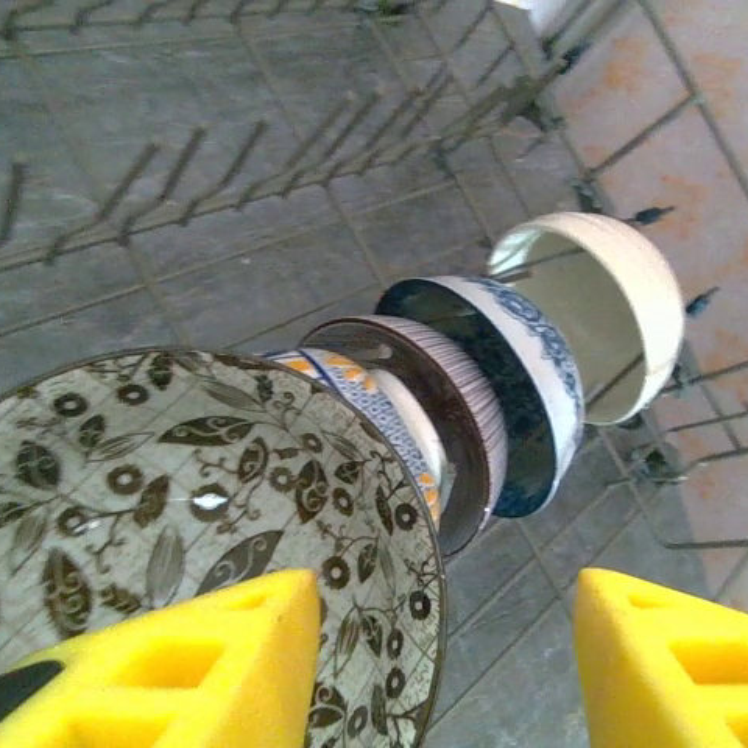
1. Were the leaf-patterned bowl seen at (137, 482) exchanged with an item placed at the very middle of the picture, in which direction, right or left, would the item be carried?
left
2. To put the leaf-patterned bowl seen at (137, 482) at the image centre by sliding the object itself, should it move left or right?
right
